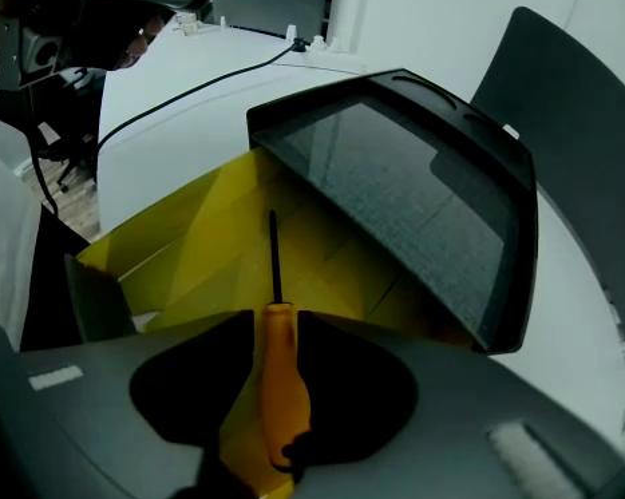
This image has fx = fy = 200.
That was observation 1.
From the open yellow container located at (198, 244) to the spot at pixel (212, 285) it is 36 mm.
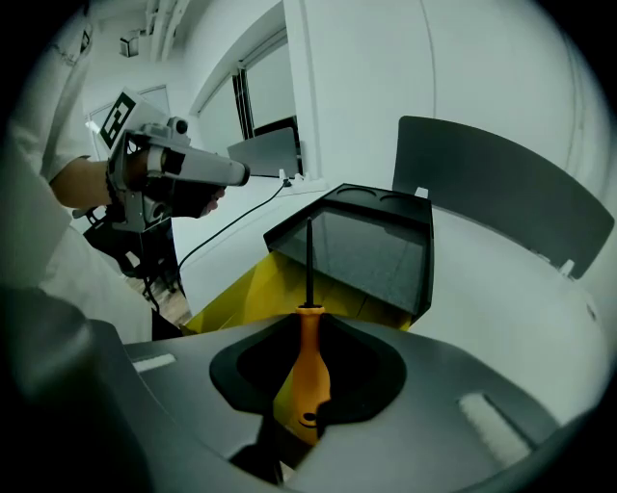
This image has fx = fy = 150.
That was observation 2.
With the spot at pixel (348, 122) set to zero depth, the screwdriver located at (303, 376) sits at -363 mm.
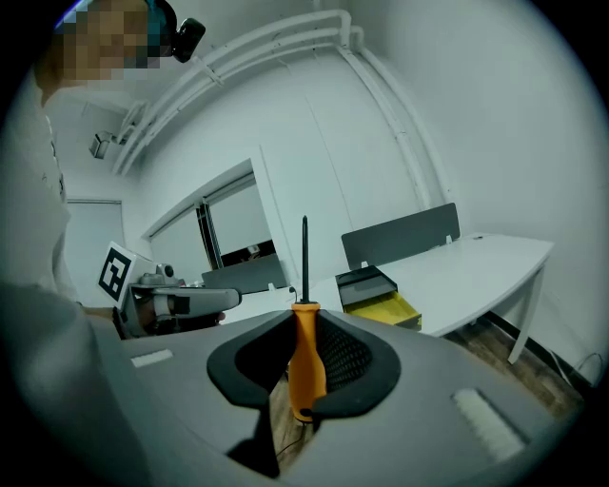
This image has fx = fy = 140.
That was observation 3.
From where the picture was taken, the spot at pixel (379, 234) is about 800 mm away.
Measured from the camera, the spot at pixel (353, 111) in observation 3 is 854 mm away.
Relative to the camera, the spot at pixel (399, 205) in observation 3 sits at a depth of 869 mm.
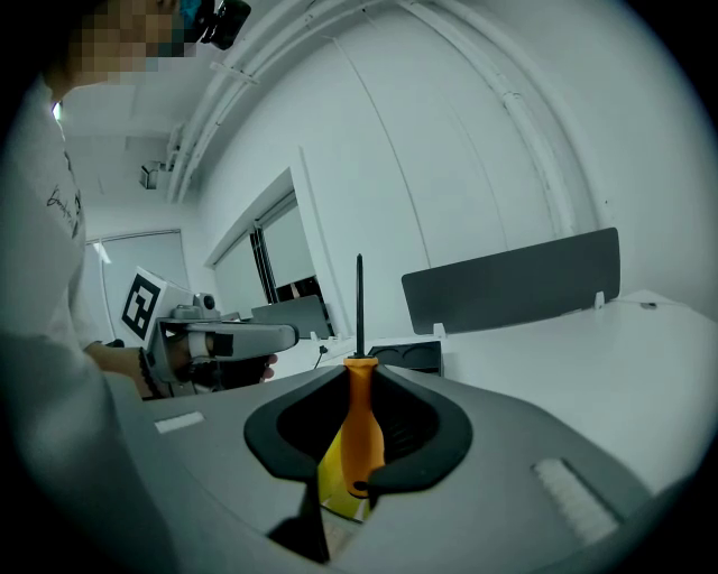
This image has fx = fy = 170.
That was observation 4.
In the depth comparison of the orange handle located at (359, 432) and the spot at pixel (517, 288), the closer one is the orange handle located at (359, 432).
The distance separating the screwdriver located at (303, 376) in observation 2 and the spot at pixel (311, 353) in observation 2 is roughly 27 mm.
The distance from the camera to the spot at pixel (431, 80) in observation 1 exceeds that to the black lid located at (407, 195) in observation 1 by 244 mm.
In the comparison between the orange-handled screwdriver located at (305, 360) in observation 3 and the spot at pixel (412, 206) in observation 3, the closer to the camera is the orange-handled screwdriver located at (305, 360) in observation 3.
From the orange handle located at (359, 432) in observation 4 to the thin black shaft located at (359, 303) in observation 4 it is 99 mm.
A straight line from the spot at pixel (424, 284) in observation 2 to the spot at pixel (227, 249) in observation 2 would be 361 mm long.
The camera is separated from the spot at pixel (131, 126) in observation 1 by 191 mm.
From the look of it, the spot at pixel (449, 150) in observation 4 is 512 mm from the camera.
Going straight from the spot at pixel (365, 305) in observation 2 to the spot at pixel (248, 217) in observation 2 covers 402 mm.
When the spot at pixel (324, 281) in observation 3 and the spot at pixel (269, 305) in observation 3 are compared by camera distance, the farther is the spot at pixel (324, 281) in observation 3.
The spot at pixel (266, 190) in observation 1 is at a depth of 171 mm.
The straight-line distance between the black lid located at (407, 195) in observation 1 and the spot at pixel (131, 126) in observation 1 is 364 mm.
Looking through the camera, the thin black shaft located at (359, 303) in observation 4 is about 128 mm away.
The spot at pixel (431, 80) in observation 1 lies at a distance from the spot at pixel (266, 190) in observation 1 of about 526 mm.
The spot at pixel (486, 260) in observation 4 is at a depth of 448 mm.
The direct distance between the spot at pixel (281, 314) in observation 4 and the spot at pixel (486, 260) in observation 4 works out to 1094 mm.
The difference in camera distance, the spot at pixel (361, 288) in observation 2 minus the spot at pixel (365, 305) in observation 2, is -38 mm.
